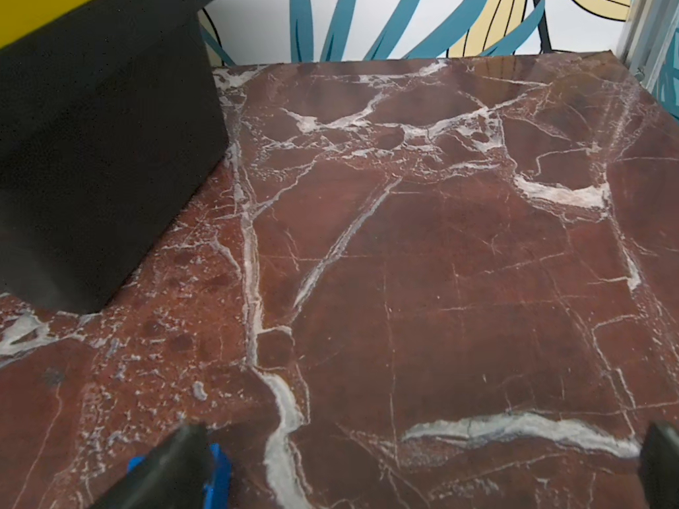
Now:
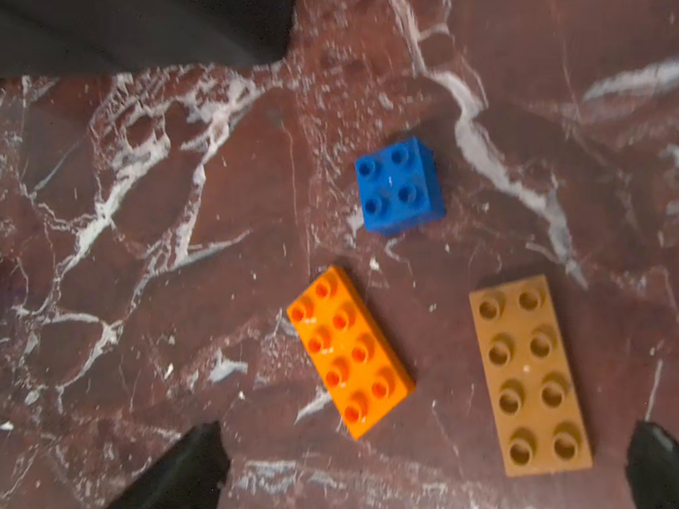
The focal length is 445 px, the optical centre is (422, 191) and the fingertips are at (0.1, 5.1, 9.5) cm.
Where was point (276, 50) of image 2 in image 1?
[97, 300]
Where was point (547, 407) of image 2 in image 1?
out of view
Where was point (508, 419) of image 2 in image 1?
out of view
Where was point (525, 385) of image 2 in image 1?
out of view
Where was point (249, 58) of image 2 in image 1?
[58, 299]
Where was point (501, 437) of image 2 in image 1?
out of view
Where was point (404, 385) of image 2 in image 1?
out of view
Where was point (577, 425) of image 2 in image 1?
out of view
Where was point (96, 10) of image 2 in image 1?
out of view
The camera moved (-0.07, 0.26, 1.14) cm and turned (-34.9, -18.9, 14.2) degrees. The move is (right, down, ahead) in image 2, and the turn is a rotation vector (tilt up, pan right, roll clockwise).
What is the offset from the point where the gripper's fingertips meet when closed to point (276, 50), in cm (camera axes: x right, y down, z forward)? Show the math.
Match in image 1: (97, 300)
Lens distortion: small, but non-square pixels can throw off triangulation
Estimated depth ≈ 24.4 cm
Right of the camera ≈ -8.0 cm
Down from the camera ≈ -7.2 cm
Offset = (right, down, depth) − fingertips = (-8.0, -7.2, 24.4) − (0.1, 5.1, 9.5) = (-8.1, -12.3, 14.9) cm
Would the fingertips close on that exact spot? no
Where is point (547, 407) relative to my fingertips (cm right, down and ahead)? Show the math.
Match in image 1: out of view, so can't triangulate
Estimated depth ≈ 16.2 cm
Right of the camera ≈ 4.6 cm
Down from the camera ≈ 7.3 cm
Offset = (right, down, depth) − fingertips = (4.6, 7.3, 16.2) − (0.1, 5.1, 9.5) = (4.5, 2.2, 6.7) cm
Would the fingertips close on that exact spot? no
